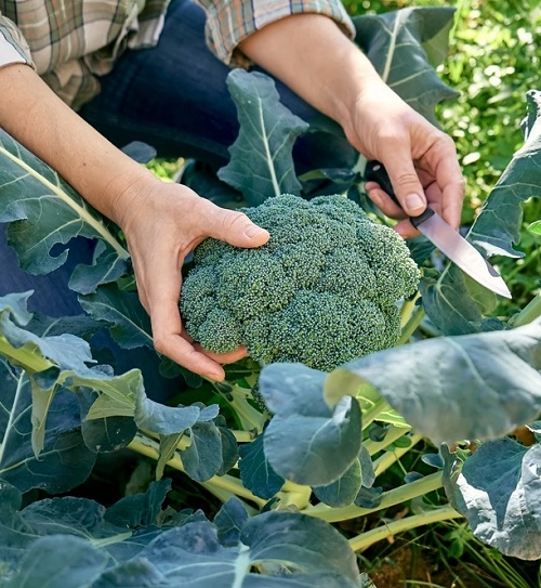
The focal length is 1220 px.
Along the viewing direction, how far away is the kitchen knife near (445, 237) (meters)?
The kitchen knife near (445, 237) appears at a camera distance of 0.904 m.

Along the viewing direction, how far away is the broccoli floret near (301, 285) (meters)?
The broccoli floret near (301, 285) appears at a camera distance of 0.850 m.

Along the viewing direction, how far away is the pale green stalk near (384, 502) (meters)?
The pale green stalk near (384, 502) appears at a camera distance of 0.899 m.

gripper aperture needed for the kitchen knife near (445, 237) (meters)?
The true width of the kitchen knife near (445, 237) is 0.018 m.

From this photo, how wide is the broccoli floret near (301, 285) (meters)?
The real-world width of the broccoli floret near (301, 285) is close to 0.167 m.

